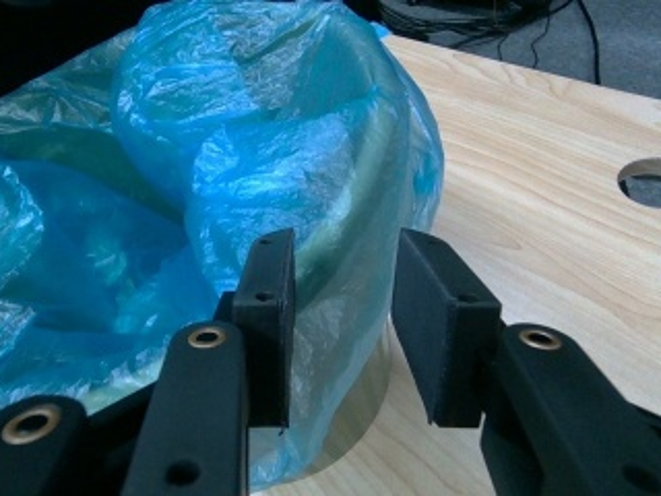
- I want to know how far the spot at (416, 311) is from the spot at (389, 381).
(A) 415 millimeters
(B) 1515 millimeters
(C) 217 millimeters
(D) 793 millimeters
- C
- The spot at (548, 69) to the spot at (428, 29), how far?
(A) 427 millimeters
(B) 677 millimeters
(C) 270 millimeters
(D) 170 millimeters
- A
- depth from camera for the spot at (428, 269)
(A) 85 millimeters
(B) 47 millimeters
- A
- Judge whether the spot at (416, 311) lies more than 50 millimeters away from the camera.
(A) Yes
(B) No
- A
